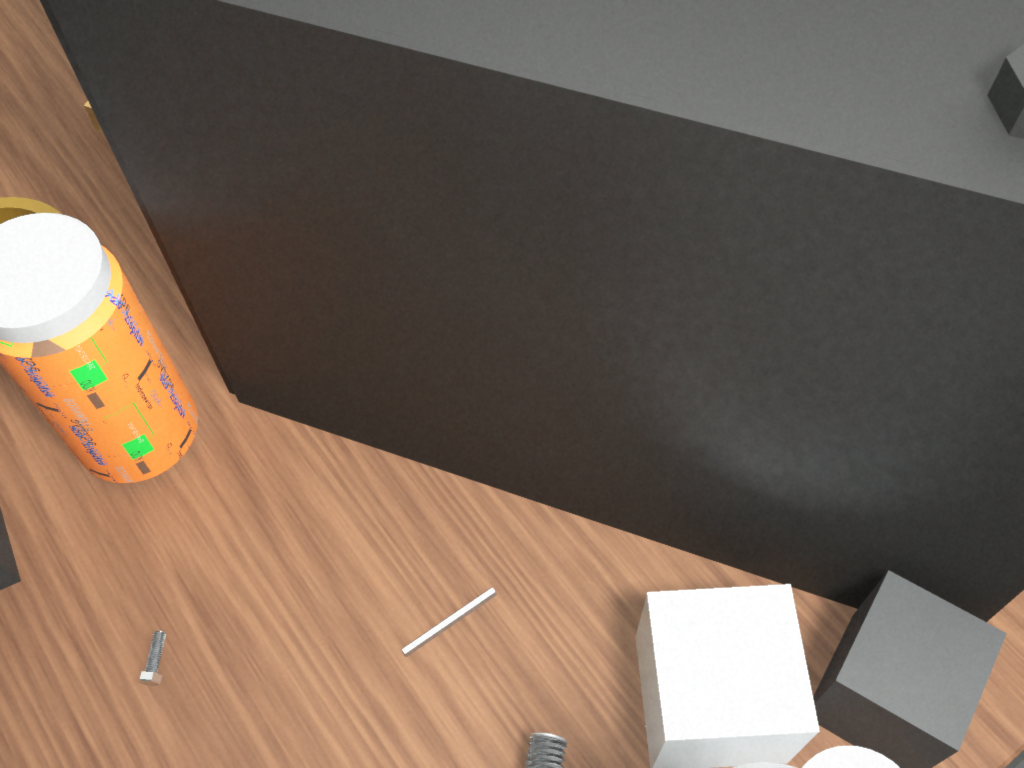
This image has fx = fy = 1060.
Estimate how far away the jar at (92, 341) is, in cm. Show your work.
Physical size ≈ 6.0 cm
Edges: (17, 383), (145, 313)
Apparent size = √((145 − 17)² + (383 − 313)²) = 146 px
Depth = focal length × physical size / apparent size = 1060 × 6.0 / 146 = 43.6 cm
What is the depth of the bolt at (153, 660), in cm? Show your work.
Physical size ≈ 2.5 cm
Edges: (147, 685), (161, 631)
Apparent size = √((161 − 147)² + (685 − 631)²) = 56 px
Depth = focal length × physical size / apparent size = 1060 × 2.5 / 56 = 47.3 cm
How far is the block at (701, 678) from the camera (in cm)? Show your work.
Physical size ≈ 7.1 cm
Edges: (641, 682), (807, 672)
Apparent size = √((807 − 641)² + (682 − 672)²) = 166 px
Depth = focal length × physical size / apparent size = 1060 × 7.1 / 166 = 45.3 cm
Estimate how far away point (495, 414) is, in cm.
46.7
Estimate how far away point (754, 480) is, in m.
0.433
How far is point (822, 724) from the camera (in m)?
0.468
